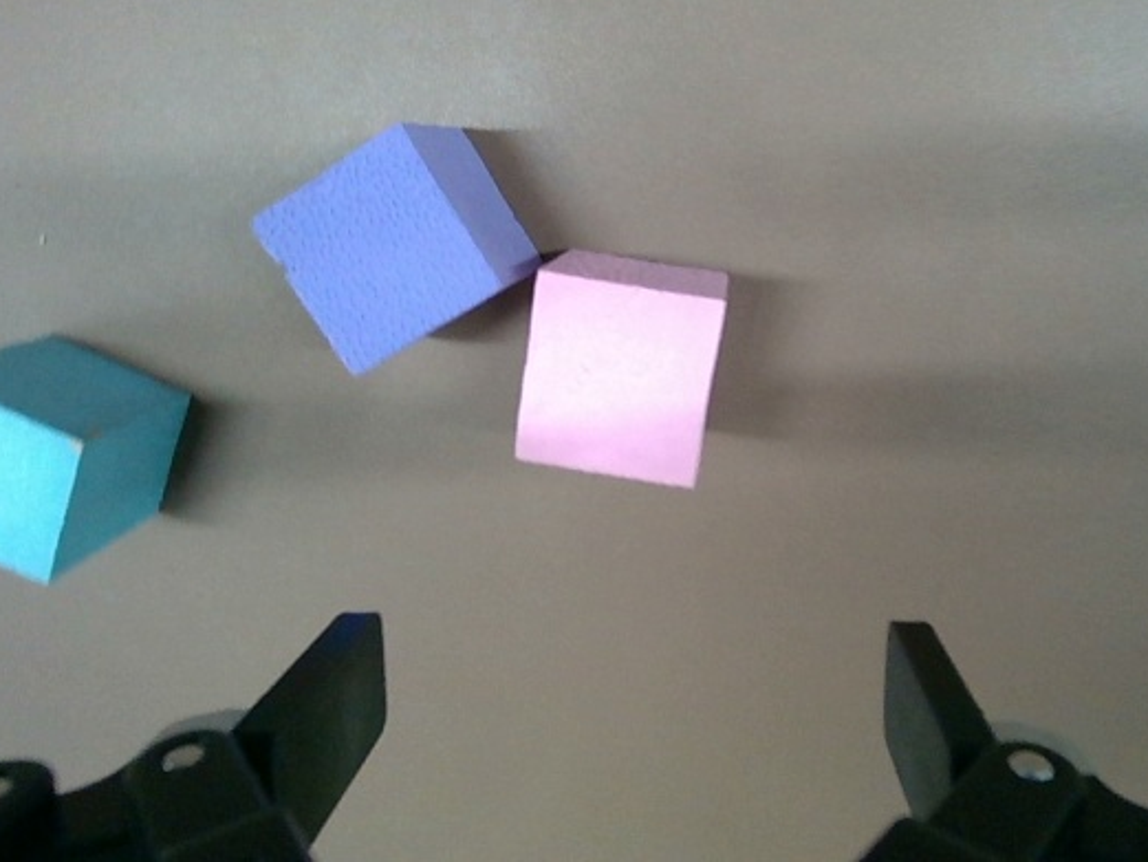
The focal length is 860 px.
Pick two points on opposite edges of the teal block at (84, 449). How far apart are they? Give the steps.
Physical size ≈ 8.3 cm
Opposite edges: (84, 347), (84, 558)
Apparent size = 558 − 347 = 211 px
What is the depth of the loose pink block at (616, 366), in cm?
27.1
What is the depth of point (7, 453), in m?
0.293
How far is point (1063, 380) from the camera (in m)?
0.323
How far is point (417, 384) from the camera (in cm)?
33.9
